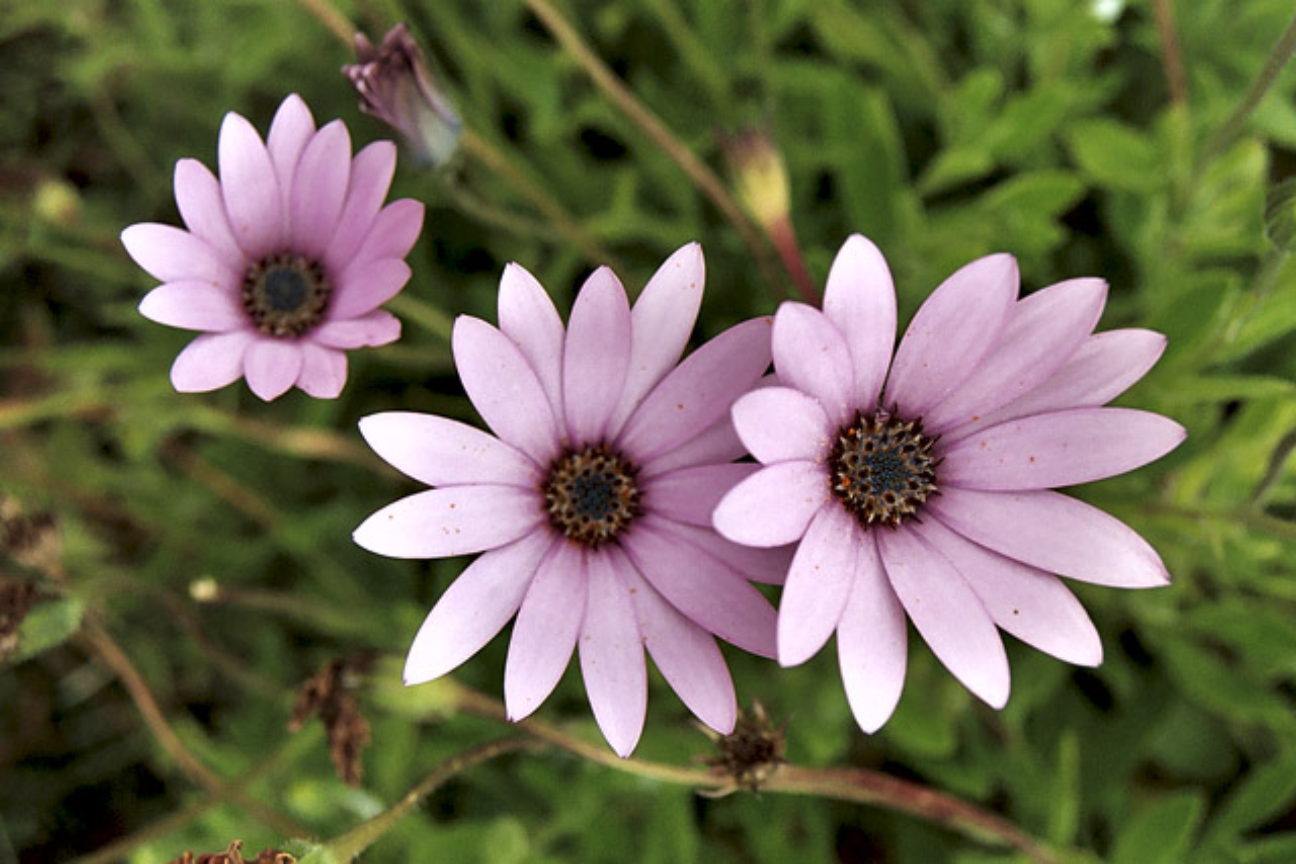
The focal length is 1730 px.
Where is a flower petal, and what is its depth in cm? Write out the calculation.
Pixel: (1060, 450)
Endpoints: (940, 468), (1185, 432)
Span in the image = √((1185 - 940)² + (468 - 432)²) = 248 px
Physical span ≈ 3.0 cm
Distance = focal length × physical span / span in the image = 1730 × 3.0 / 248 = 20.9 cm
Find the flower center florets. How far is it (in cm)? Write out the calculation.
Pixel: (883, 468)
Endpoints: (881, 523), (883, 411)
Span in the image = √((883 - 881)² + (523 - 411)²) = 112 px
Physical span ≈ 1.4 cm
Distance = focal length × physical span / span in the image = 1730 × 1.4 / 112 = 21.6 cm
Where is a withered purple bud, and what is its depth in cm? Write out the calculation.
Pixel: (406, 96)
Endpoints: (361, 33), (448, 160)
Span in the image = √((448 - 361)² + (160 - 33)²) = 154 px
Physical span ≈ 2.1 cm
Distance = focal length × physical span / span in the image = 1730 × 2.1 / 154 = 23.6 cm
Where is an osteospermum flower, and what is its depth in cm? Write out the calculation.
Pixel: (586, 500)
Endpoints: (586, 282), (622, 755)
Span in the image = √((622 - 586)² + (755 - 282)²) = 474 px
Physical span ≈ 5.9 cm
Distance = focal length × physical span / span in the image = 1730 × 5.9 / 474 = 21.5 cm
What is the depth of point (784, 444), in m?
0.20
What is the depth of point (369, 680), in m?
0.25
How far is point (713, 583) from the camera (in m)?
0.21
